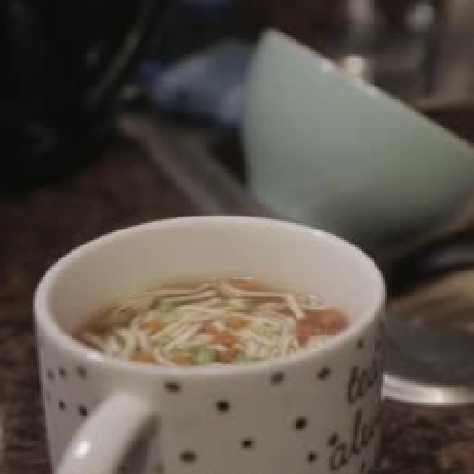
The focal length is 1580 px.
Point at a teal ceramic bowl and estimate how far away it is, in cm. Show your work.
Location: (352, 153)
Endpoints: (246, 93), (473, 218)
Size in pixels = sqrt((473 - 246)**2 + (218 - 93)**2) = 259 px
Actual size ~ 13.5 cm
Depth = focal length * actual size / size in pixels = 1580 * 13.5 / 259 = 82.4 cm
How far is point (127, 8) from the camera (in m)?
0.925
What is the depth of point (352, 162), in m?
0.814
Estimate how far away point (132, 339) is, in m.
0.594
